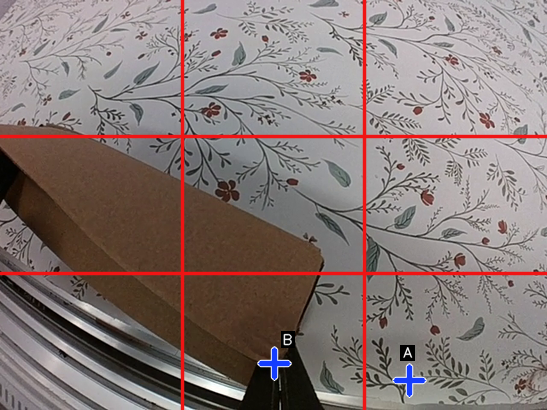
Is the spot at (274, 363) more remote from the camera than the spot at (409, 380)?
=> no
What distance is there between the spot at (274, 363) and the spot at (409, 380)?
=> ~0.162 m
